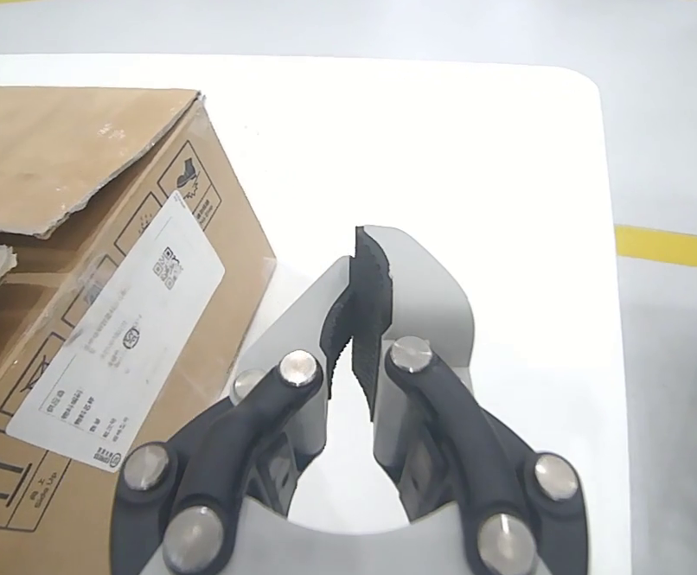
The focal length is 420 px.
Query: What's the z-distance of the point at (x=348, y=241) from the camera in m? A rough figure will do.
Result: roughly 0.36 m
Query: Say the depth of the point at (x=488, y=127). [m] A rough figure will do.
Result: roughly 0.41 m
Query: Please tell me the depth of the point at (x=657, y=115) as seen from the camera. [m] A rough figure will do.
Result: roughly 1.23 m
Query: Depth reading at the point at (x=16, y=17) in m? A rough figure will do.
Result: roughly 2.25 m
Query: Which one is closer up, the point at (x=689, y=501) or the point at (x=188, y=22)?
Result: the point at (x=689, y=501)
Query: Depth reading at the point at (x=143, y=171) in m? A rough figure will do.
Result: roughly 0.21 m
